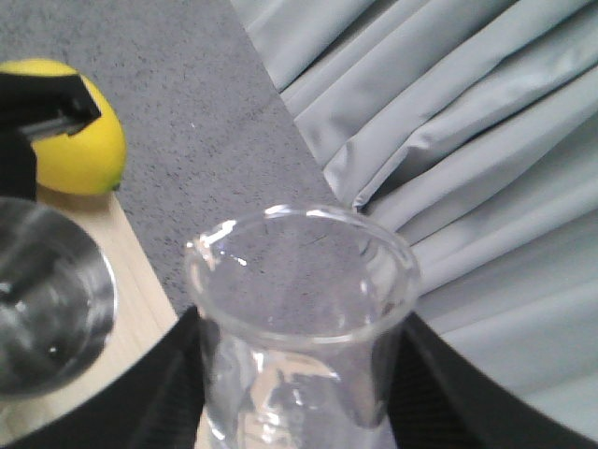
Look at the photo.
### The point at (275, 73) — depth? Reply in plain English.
630 millimeters, roughly.

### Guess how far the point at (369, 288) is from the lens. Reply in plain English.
Depth: 115 millimeters.

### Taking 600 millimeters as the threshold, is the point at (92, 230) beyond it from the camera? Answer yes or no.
No.

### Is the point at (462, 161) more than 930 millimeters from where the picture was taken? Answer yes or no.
No.

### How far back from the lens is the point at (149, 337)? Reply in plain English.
It's roughly 292 millimeters from the lens.

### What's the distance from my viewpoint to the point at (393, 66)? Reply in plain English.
Roughly 537 millimeters from the viewpoint.

